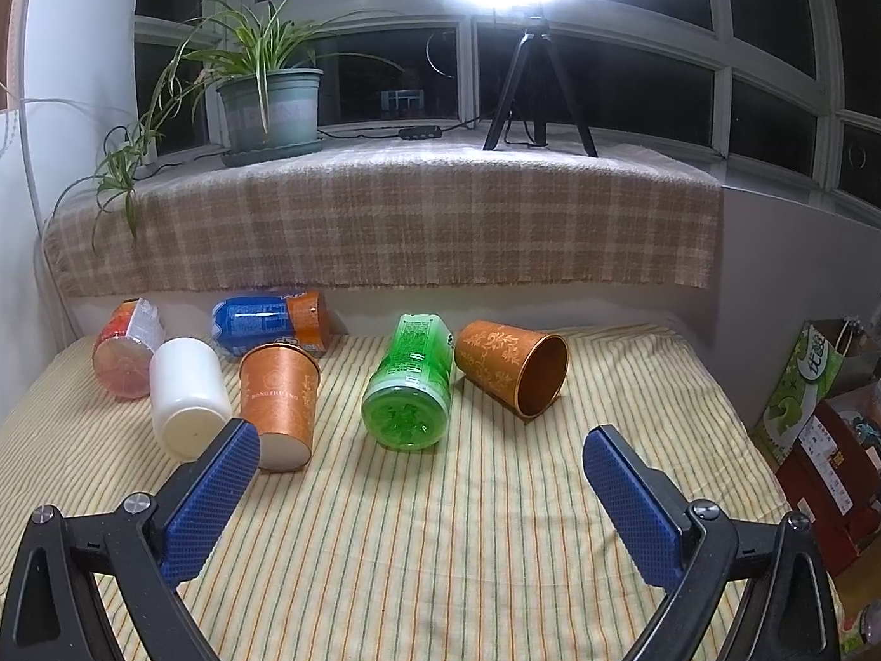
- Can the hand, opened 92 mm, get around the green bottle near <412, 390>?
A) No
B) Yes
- B
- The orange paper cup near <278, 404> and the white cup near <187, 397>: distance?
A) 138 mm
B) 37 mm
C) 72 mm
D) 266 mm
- C
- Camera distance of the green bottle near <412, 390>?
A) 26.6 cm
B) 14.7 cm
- A
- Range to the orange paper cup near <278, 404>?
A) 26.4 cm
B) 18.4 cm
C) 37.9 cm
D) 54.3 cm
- A
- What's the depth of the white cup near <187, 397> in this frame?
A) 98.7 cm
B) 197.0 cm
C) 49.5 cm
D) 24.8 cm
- D
